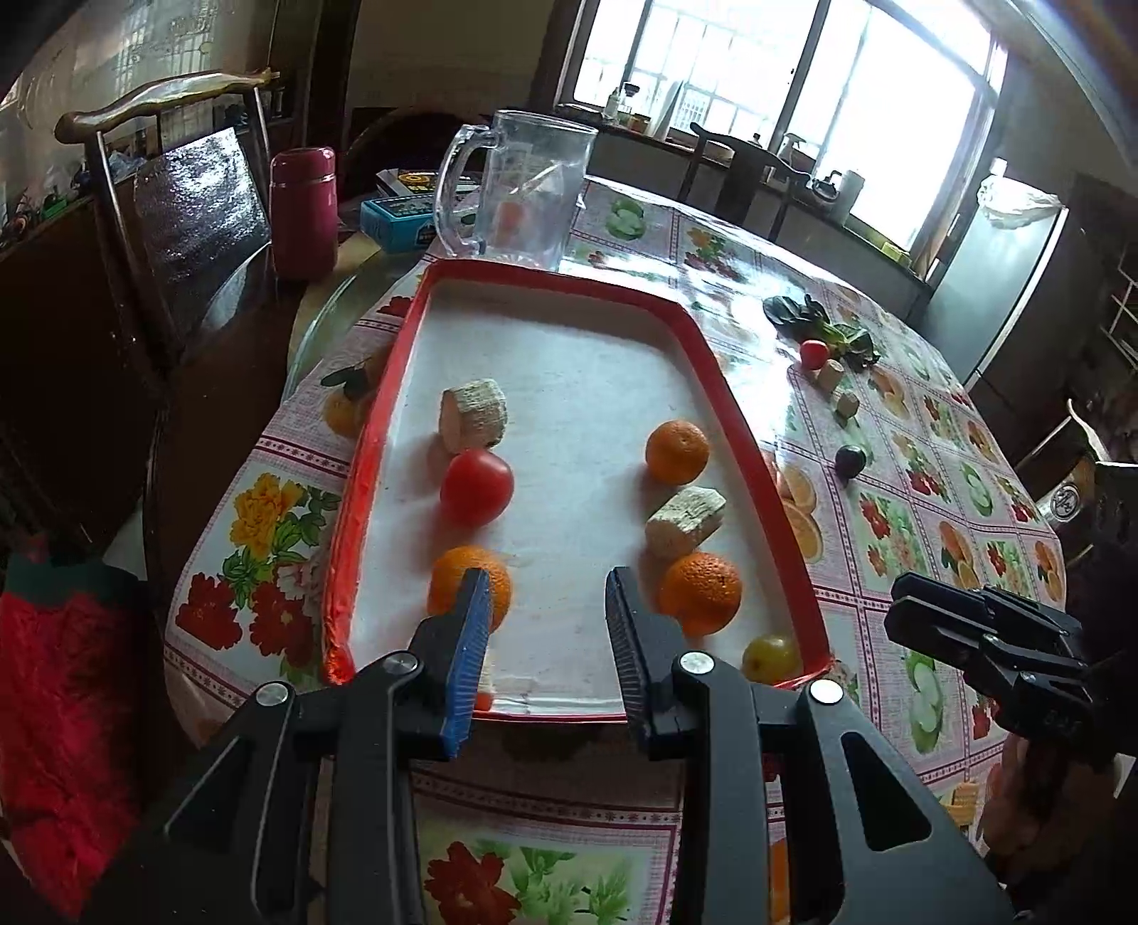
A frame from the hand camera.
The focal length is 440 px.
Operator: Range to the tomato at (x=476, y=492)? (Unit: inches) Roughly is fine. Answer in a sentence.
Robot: The distance from the camera to the tomato at (x=476, y=492) is 7 inches.
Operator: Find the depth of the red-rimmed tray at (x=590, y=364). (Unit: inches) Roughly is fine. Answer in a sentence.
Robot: The red-rimmed tray at (x=590, y=364) sits 12 inches from the camera.
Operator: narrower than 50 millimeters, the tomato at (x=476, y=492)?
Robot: yes
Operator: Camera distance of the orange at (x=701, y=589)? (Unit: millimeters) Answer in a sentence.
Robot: The distance between the lens and the orange at (x=701, y=589) is 165 millimeters.
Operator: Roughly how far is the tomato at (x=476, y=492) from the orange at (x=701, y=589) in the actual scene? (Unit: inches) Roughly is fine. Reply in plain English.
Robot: Straight-line distance, the tomato at (x=476, y=492) to the orange at (x=701, y=589): 4 inches.
